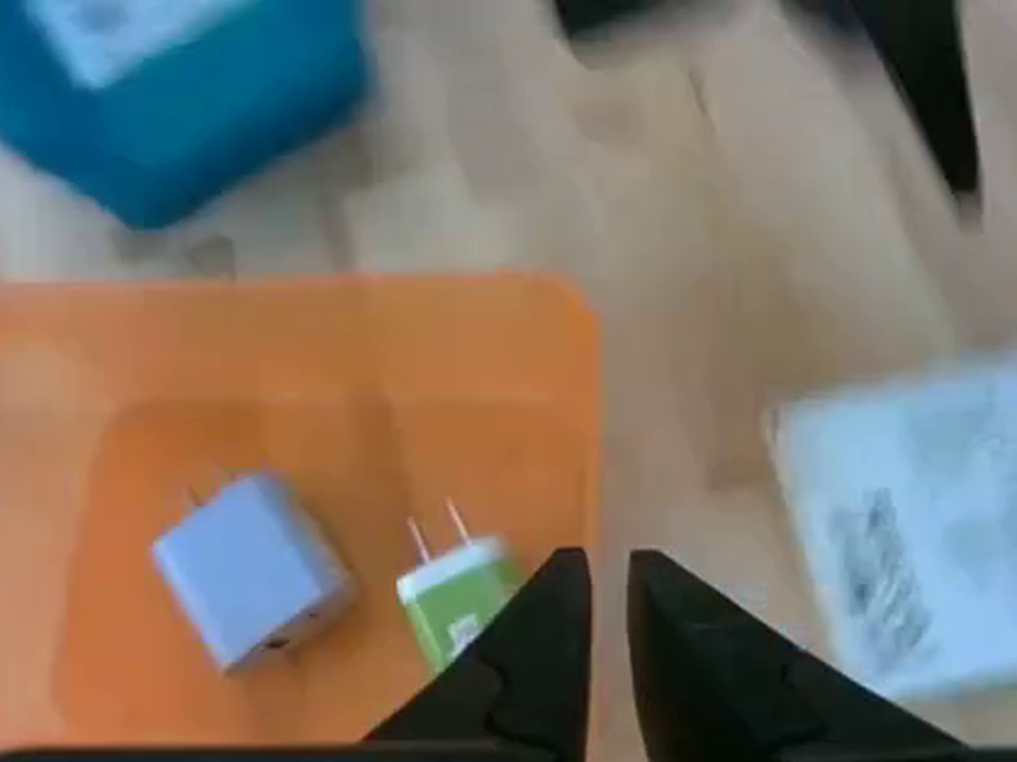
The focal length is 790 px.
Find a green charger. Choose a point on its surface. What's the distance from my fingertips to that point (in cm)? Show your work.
Where the fingertips would meet: at (612, 583), depth ~ 11.0 cm
Green charger: at (453, 592), depth ~ 20.2 cm
Ahead = object depth - fingertip depth = 20.2 - 11.0 = 9.2 cm
Right of the fingertips ~ -3.2 cm
Down from the fingertips ~ 1.9 cm
Distance = sqrt(ahead**2 + right**2 + down**2) = sqrt(9.2**2 + (-3.2)**2 + 1.9**2) = 9.9 cm
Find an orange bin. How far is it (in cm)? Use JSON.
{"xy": [400, 388], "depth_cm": 25.7}
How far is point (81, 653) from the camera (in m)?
0.25
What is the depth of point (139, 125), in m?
0.26
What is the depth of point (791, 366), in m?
0.24
